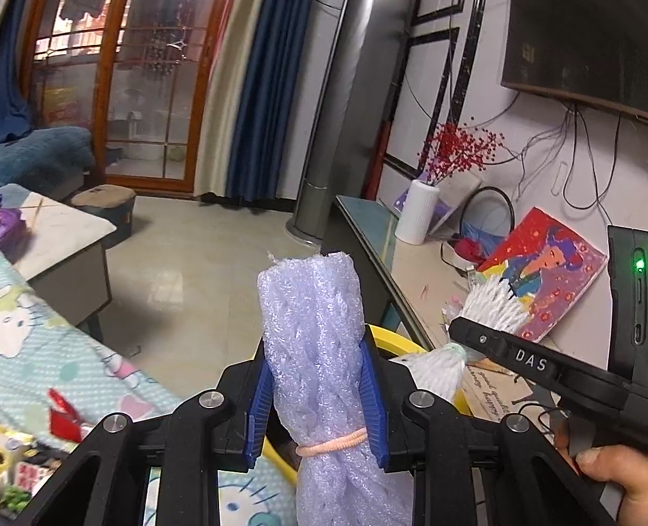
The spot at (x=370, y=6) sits 1.27 metres from the camera.
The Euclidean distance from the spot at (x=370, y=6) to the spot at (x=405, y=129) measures 0.72 metres.
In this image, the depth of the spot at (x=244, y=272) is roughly 1.44 metres.
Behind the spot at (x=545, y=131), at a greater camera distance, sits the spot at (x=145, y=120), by 1.16 metres.
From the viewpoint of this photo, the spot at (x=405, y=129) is 1.61 metres away.
